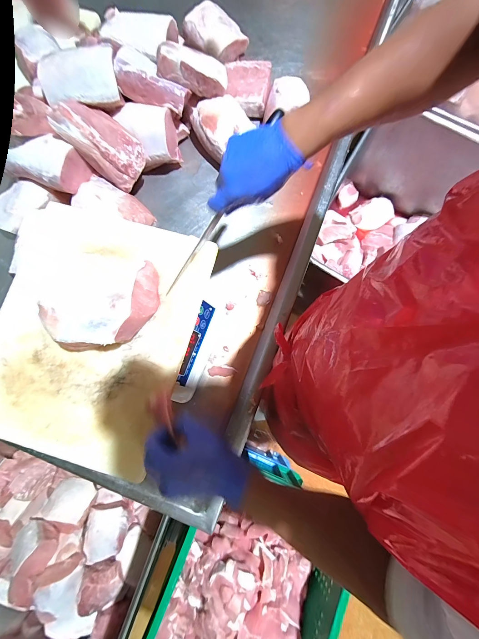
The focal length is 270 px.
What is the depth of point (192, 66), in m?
0.588
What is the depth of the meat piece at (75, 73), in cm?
57.7
